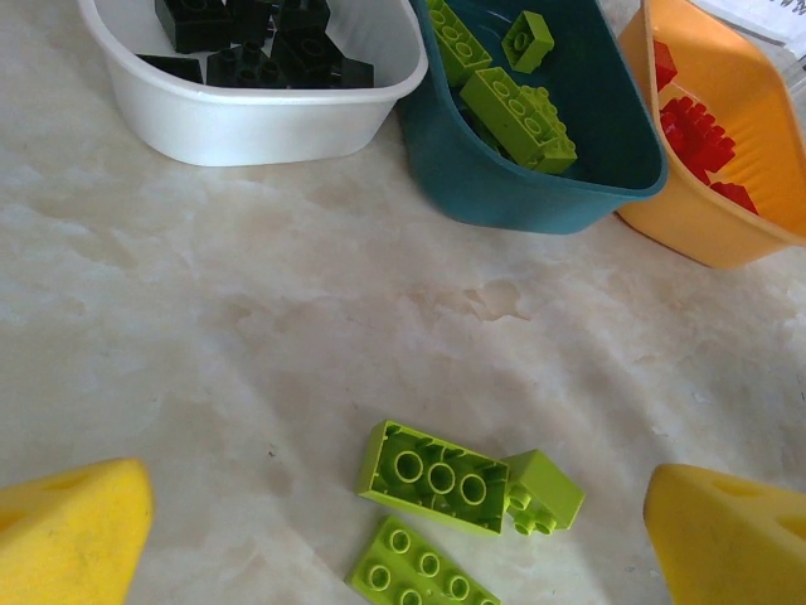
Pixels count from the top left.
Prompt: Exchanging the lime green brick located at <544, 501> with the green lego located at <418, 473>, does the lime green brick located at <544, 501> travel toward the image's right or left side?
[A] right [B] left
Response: B

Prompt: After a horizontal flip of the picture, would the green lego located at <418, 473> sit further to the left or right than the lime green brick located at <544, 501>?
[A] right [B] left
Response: A

